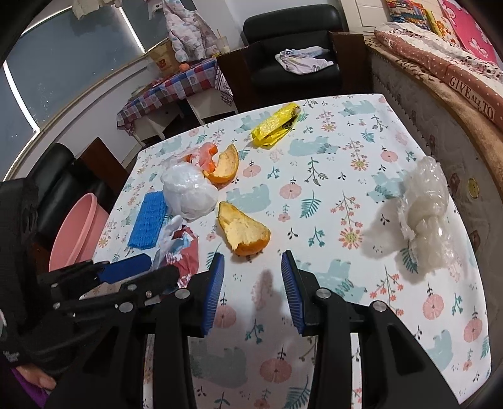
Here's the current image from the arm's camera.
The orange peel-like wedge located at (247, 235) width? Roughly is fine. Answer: 3 cm
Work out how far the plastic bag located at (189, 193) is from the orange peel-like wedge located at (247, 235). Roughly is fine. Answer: 8 cm
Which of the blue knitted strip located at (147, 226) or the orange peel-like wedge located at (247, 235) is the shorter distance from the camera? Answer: the orange peel-like wedge
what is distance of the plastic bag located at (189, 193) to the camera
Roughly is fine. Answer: 20 cm
